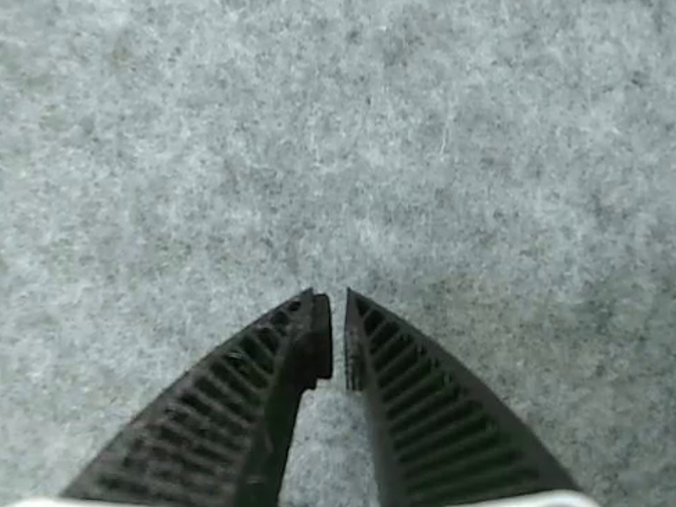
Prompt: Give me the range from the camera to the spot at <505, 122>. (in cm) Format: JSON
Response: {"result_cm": 13.6}

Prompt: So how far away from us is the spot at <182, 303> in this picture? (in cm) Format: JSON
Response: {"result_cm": 14.0}

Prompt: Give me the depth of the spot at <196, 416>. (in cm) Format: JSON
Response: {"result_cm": 9.6}

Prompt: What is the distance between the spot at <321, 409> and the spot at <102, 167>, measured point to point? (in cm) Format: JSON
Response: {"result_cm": 7.2}

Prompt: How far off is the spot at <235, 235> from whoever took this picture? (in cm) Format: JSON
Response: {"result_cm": 13.9}

